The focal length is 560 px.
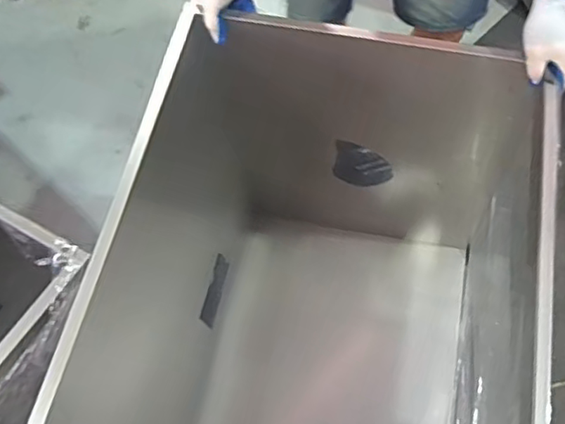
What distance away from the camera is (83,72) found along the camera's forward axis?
6.121 ft

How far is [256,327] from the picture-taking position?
147.2 centimetres

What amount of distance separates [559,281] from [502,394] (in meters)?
0.697

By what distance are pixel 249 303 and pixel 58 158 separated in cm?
71.0

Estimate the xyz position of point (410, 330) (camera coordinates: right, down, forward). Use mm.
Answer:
(324, 299, 1372)

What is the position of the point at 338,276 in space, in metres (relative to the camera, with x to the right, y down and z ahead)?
(0.156, 0.176, 1.499)

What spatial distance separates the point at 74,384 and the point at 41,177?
1038mm

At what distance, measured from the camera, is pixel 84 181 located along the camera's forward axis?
5.744 feet

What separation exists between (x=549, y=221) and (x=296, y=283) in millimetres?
852

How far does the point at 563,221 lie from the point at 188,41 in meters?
1.119

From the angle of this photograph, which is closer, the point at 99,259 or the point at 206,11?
the point at 99,259

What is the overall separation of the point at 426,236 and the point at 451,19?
585 mm

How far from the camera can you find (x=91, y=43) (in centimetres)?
192.3

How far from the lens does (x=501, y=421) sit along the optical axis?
2.901 ft

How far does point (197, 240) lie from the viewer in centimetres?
109.4

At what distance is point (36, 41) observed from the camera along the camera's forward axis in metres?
1.932

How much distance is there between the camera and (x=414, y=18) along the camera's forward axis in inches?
46.71

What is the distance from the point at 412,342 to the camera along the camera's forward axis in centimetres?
136.1

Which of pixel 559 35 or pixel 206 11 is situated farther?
pixel 206 11

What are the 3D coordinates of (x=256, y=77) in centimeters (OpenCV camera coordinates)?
(-3.9, -24.5, 108.1)

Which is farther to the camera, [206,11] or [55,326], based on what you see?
[206,11]
